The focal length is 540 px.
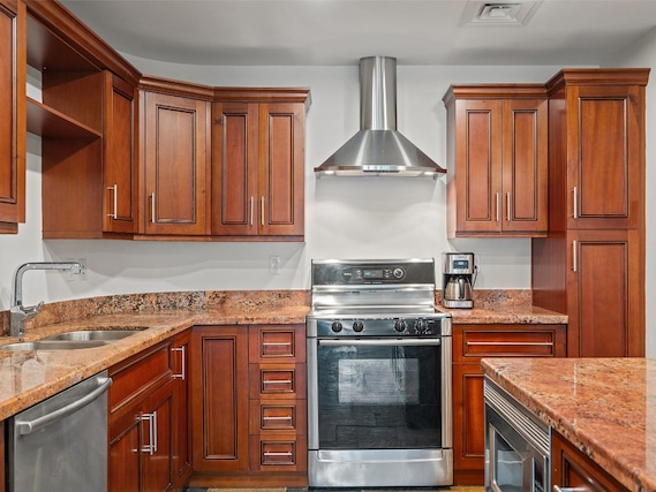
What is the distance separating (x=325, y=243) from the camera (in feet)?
12.0

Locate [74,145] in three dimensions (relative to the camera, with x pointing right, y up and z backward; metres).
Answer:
(-1.30, 0.51, -2.79)

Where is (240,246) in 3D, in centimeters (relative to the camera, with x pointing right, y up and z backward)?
(-59, 0, -366)

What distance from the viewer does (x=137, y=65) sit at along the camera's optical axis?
355 centimetres

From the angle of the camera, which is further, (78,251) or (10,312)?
(78,251)

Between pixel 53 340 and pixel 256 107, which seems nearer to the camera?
pixel 53 340

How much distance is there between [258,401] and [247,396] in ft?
0.23

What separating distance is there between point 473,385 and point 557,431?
6.13 feet

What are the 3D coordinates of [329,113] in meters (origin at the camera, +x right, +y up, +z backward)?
(0.01, 0.91, -3.68)

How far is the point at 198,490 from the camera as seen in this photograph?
10.0 ft

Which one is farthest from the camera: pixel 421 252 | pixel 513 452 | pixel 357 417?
pixel 421 252

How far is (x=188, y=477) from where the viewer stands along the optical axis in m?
2.99

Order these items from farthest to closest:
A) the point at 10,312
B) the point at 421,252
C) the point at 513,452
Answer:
the point at 421,252, the point at 10,312, the point at 513,452

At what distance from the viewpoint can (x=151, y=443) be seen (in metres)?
2.44

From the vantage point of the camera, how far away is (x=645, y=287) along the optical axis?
302 centimetres

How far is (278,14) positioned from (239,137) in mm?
773

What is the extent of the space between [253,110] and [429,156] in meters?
1.22

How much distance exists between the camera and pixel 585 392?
134 cm

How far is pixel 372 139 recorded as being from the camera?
11.1ft

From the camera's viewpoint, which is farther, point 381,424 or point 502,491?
point 381,424

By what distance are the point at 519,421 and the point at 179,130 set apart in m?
2.54

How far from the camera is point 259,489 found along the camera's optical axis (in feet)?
10.0

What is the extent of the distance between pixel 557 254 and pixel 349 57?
180 cm
